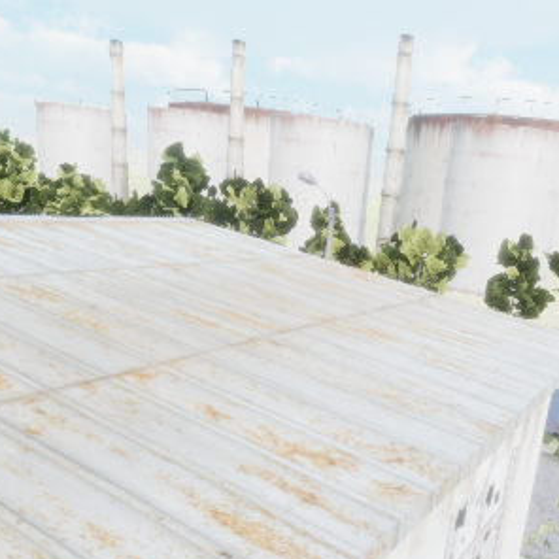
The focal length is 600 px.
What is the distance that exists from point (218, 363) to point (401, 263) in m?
35.5

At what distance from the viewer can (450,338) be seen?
7.60 metres

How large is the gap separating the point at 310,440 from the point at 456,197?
65.2m

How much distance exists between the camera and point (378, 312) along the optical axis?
8.37 m

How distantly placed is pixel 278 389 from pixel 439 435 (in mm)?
1433

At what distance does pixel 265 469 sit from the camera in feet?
12.7

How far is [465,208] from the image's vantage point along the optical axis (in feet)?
212

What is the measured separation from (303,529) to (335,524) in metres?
0.21

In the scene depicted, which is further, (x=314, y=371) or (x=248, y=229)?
(x=248, y=229)

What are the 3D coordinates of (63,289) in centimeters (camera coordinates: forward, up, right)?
(720, -18, -230)

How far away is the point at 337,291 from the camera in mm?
9212

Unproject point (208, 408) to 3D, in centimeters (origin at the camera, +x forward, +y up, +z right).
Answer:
(467, -100, -52)

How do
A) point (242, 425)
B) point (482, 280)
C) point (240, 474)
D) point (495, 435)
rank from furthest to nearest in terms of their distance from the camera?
point (482, 280) → point (495, 435) → point (242, 425) → point (240, 474)

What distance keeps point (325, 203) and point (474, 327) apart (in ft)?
229

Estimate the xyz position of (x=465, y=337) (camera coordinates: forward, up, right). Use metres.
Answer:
(7.79, -0.76, 2.49)

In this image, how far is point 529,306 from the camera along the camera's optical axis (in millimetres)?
36980

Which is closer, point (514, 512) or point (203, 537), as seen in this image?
point (203, 537)

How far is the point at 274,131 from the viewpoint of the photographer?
80.3 metres

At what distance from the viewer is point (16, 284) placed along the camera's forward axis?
7.15m

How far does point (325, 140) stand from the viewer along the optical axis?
7643 cm

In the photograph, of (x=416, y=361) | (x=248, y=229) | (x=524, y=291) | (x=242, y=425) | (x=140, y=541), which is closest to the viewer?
(x=140, y=541)

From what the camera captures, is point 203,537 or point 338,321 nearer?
point 203,537

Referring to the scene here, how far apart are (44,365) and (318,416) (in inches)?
86.1
